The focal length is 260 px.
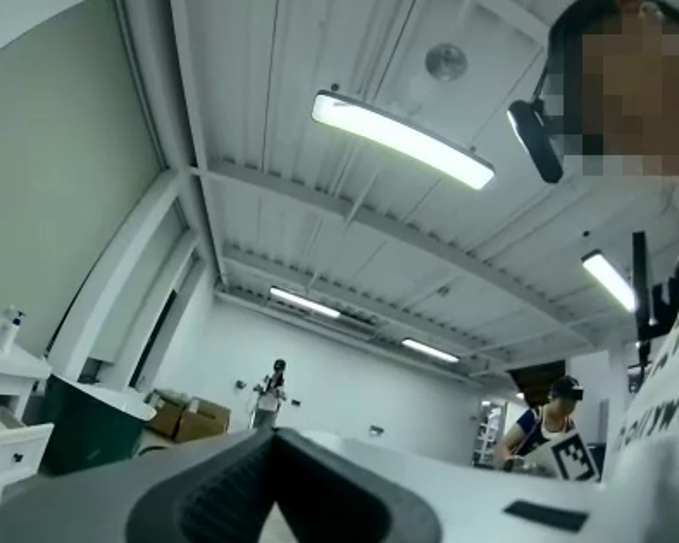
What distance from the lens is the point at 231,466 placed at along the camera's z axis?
6.3 centimetres

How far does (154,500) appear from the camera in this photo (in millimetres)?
37

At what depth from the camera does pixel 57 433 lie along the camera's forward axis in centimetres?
79.6

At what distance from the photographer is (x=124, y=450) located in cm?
97.1
